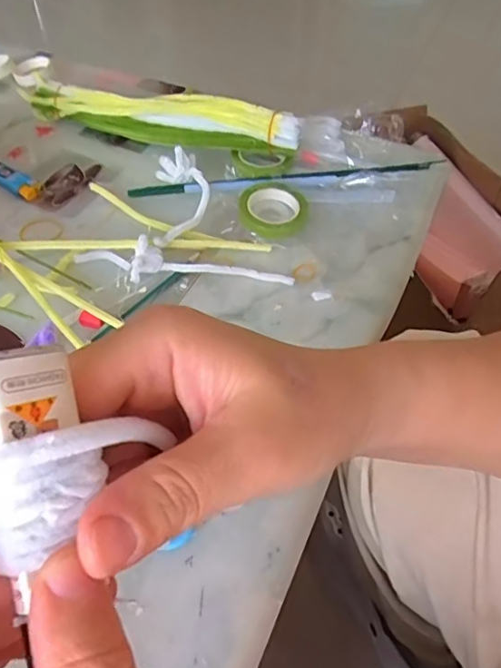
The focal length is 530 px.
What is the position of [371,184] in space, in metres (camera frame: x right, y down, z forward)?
(0.120, -0.148, 0.522)

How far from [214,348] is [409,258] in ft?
1.219

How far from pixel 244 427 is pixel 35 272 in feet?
1.100

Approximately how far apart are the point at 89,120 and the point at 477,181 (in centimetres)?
55.3

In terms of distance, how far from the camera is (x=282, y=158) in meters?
0.542

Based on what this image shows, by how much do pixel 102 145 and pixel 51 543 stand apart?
531 millimetres

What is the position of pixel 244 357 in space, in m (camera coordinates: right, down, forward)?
(-0.002, 0.007, 0.161)

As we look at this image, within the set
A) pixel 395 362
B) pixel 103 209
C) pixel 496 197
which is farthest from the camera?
pixel 496 197

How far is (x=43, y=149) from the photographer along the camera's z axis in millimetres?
572

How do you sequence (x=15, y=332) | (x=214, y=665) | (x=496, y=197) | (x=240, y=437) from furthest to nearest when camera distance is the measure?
(x=496, y=197), (x=15, y=332), (x=214, y=665), (x=240, y=437)

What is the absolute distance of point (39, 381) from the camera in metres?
0.132

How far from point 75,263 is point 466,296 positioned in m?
0.485

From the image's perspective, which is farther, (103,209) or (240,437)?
(103,209)

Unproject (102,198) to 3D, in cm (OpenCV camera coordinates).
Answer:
(-14.6, -13.3, 51.4)

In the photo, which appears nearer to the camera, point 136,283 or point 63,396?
point 63,396

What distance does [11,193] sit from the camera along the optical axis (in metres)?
0.518

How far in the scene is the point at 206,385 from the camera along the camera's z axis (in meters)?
0.157

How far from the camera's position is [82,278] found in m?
0.450

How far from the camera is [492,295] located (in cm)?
65.6

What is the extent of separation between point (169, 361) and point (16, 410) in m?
0.044

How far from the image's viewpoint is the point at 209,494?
0.139 metres

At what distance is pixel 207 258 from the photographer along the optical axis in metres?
0.467
